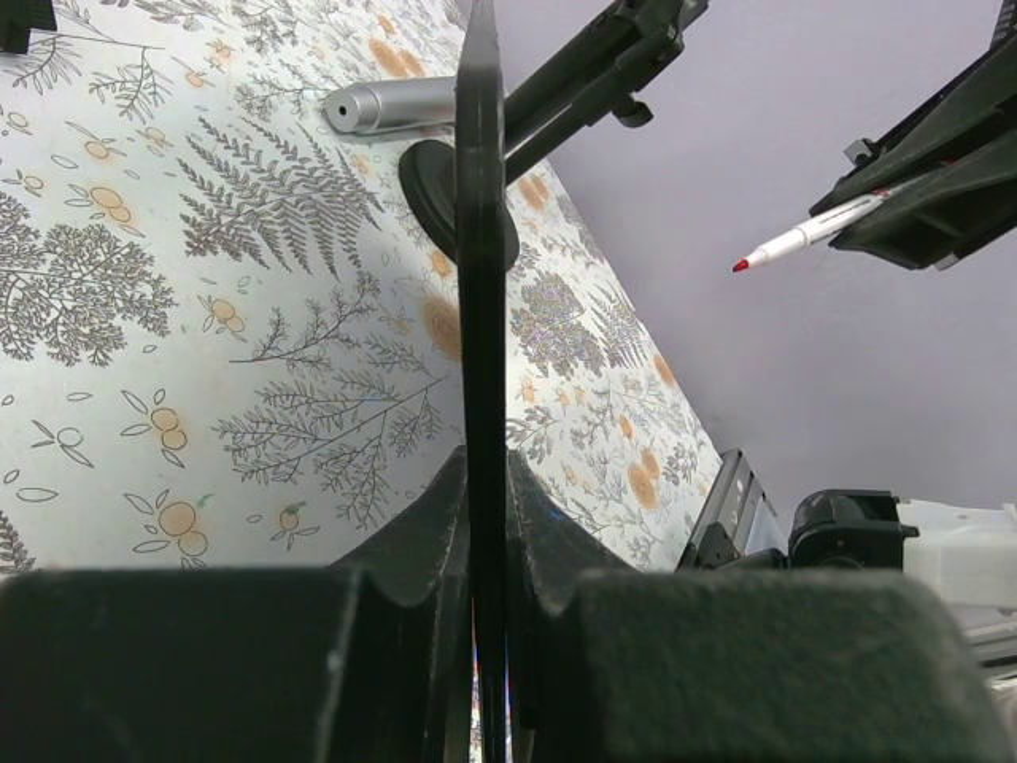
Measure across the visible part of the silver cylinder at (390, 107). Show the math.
True size ≈ 3.0 cm
Edges: (388, 82), (392, 129)
Size in pixels = √((392 − 388)² + (129 − 82)²) = 47 px
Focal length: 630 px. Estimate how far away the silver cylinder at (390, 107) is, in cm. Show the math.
Depth = focal length × true size ÷ size in pixels = 630 × 3.0 ÷ 47 = 40.2 cm
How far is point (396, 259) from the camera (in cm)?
38.2
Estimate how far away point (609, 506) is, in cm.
44.8
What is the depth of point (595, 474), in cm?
45.3
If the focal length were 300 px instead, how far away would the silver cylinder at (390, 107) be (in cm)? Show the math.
Depth = focal length × true size ÷ size in pixels = 300 × 3.0 ÷ 47 = 19.1 cm
